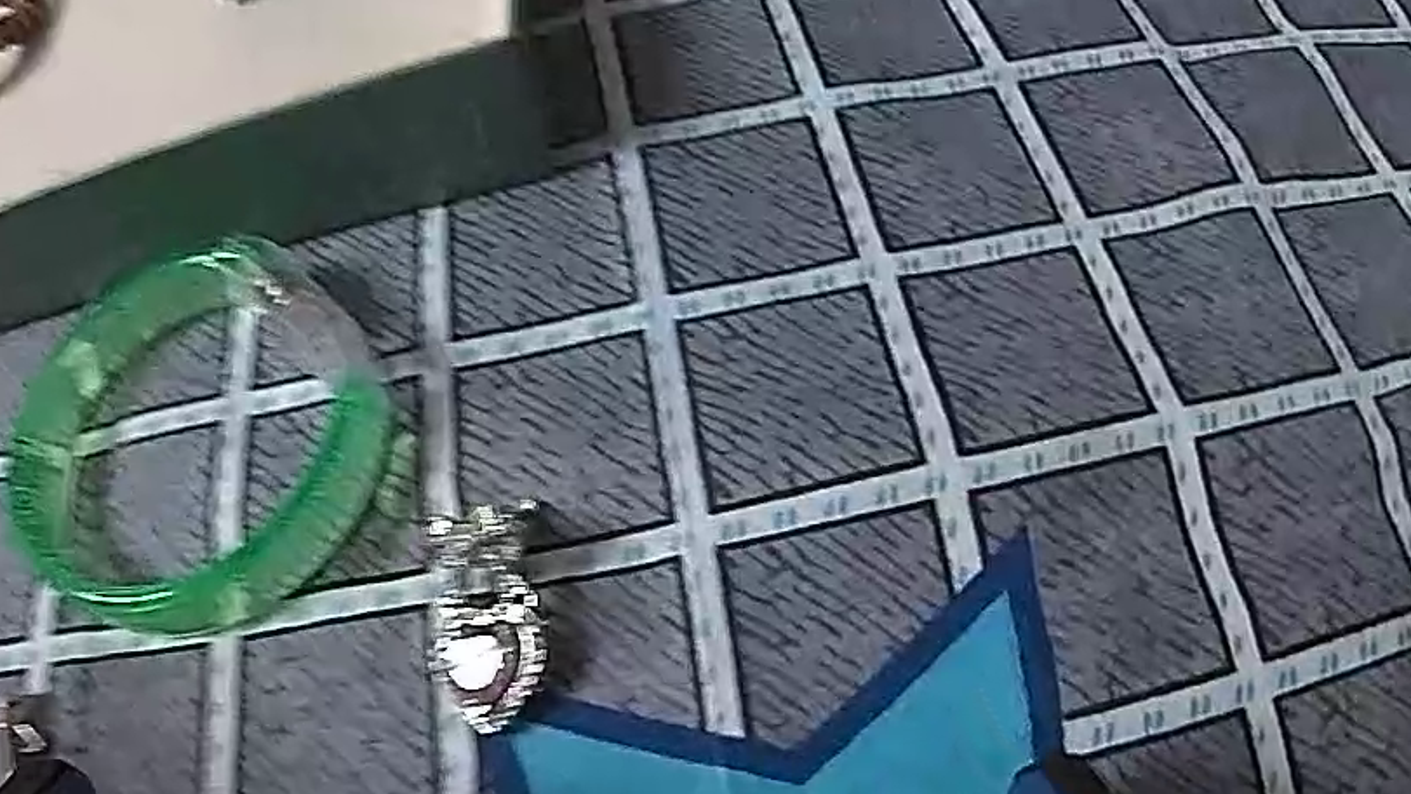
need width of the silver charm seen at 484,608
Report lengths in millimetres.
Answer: 17 millimetres
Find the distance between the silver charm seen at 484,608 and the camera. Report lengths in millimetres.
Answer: 162 millimetres
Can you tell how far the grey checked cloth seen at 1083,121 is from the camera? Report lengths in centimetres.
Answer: 18.3 centimetres
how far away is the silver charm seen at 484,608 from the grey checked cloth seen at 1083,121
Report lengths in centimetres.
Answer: 14.6 centimetres
